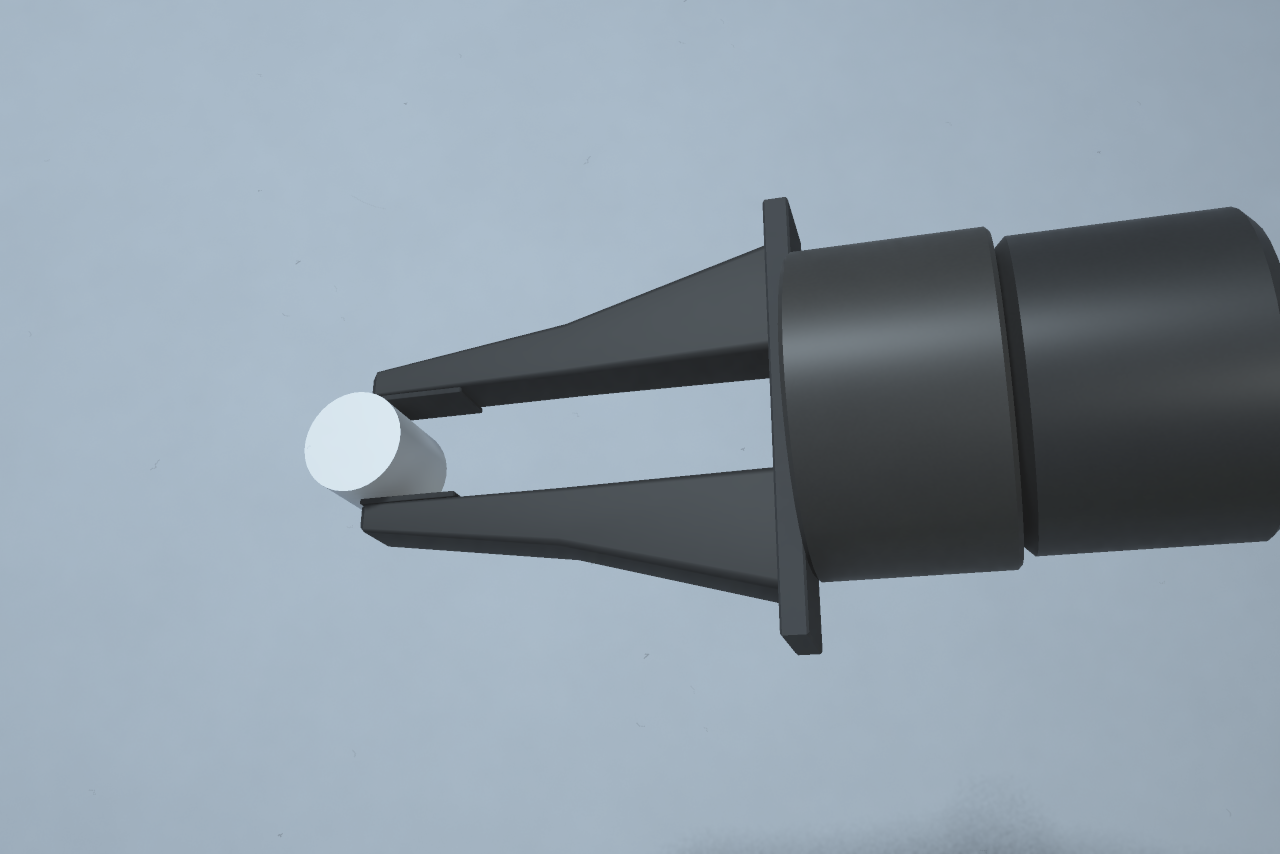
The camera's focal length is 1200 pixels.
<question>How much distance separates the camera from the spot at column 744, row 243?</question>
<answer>About 62.6 cm</answer>
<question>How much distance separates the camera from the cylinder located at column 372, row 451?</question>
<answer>About 28.3 cm</answer>
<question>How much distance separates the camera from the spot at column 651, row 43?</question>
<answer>About 67.6 cm</answer>
